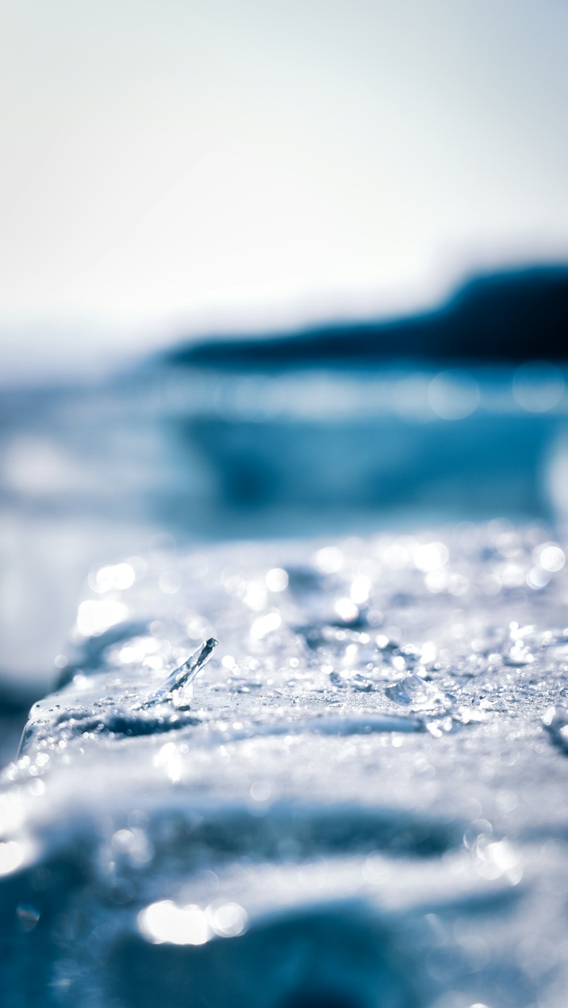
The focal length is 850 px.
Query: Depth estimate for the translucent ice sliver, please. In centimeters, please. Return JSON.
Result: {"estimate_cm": 26}
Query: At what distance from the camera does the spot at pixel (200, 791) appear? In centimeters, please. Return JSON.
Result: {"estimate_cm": 20}
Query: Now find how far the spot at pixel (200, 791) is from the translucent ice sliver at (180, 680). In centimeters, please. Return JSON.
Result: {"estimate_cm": 6}
